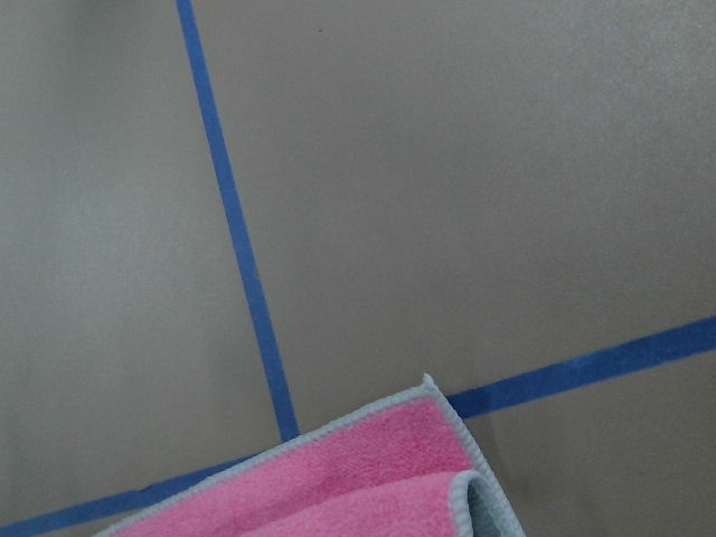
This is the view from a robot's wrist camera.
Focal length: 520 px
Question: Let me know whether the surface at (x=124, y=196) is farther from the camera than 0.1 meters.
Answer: Yes.

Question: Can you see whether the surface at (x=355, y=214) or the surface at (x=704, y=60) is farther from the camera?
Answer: The surface at (x=355, y=214).

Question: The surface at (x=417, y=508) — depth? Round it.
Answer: Approximately 0.16 meters.

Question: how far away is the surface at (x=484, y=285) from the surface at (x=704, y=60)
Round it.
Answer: Approximately 0.11 meters.

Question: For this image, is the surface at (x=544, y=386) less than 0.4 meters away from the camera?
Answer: Yes.

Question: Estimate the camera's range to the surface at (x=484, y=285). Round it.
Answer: Approximately 0.20 meters.

